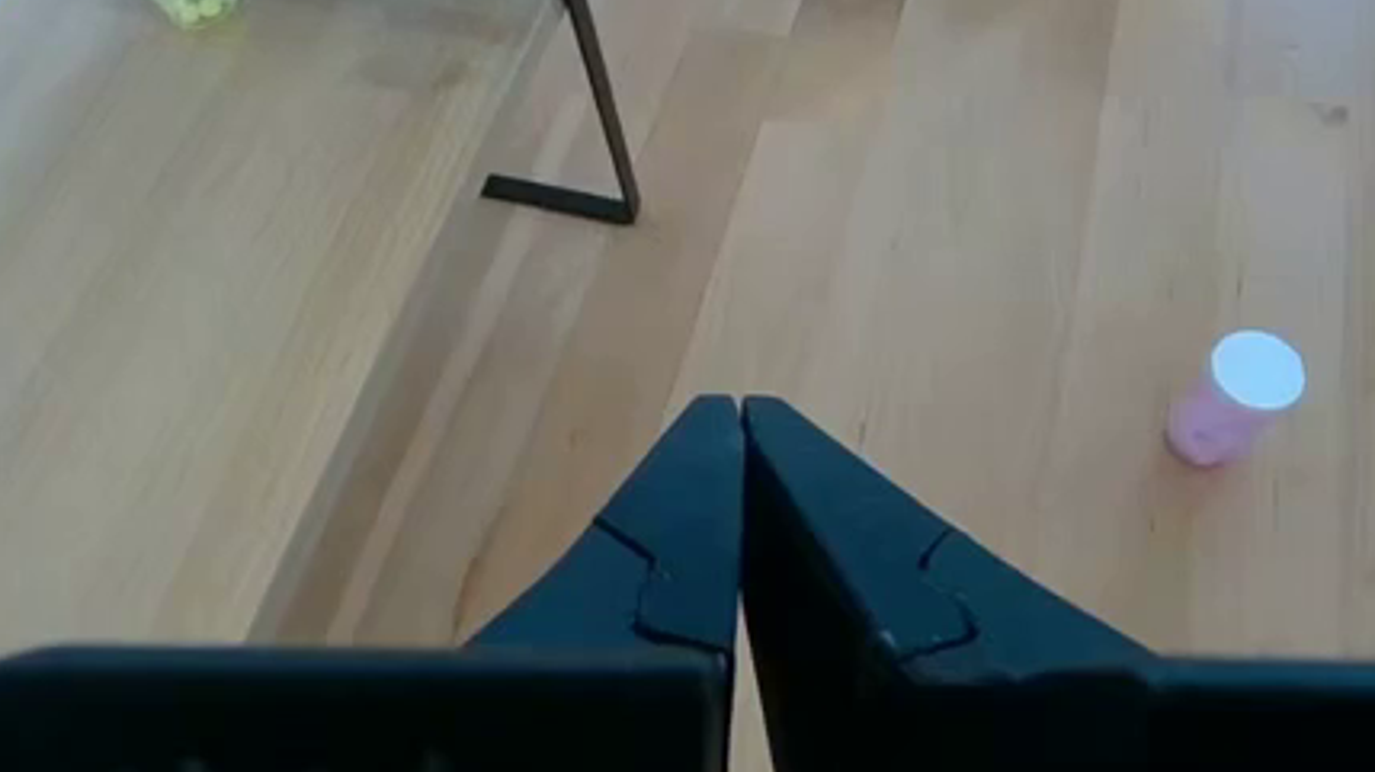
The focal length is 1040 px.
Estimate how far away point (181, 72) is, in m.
0.324
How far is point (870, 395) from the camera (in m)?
0.395
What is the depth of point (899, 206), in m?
0.435
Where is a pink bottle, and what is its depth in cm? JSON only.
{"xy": [1251, 389], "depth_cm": 31.2}
